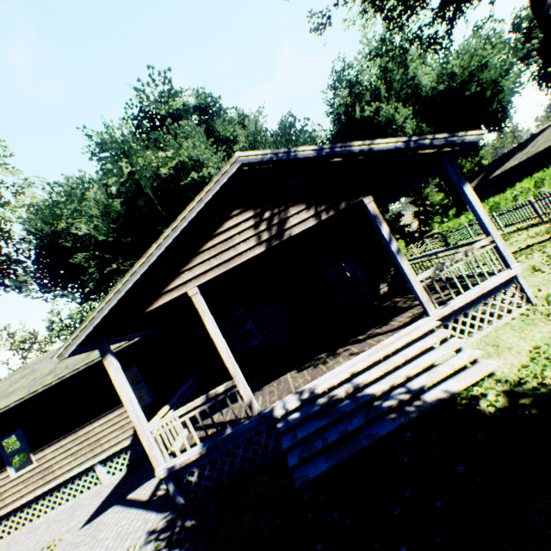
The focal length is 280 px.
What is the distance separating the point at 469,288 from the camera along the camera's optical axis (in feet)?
23.3

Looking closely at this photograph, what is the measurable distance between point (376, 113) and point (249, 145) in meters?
15.4

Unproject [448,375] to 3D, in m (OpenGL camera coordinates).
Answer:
(3.82, -2.22, -6.09)

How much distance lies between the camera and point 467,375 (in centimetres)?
545

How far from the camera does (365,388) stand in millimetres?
6184

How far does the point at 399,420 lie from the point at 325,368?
2428 millimetres

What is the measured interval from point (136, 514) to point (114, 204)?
18.0m

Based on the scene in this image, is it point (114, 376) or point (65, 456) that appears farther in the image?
point (65, 456)

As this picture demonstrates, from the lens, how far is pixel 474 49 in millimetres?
24547

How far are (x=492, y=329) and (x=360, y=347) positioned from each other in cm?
327

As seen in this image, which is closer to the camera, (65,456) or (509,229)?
(65,456)

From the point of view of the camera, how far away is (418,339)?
22.7 ft

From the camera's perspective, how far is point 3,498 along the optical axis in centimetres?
1072

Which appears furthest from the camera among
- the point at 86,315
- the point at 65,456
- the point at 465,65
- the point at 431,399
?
the point at 86,315

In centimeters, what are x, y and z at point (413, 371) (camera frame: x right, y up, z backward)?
(292, -203, -582)

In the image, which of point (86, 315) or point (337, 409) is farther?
point (86, 315)

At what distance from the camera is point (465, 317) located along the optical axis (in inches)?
335

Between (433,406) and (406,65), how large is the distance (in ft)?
125

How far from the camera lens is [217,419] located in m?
8.06

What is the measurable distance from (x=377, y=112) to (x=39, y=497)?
40.6 meters

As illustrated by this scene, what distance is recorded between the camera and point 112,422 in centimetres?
1111

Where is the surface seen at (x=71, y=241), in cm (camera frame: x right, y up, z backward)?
(-1526, 254, -2056)

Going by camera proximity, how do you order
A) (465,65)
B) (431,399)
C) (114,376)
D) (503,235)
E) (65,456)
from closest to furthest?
1. (431,399)
2. (114,376)
3. (65,456)
4. (503,235)
5. (465,65)
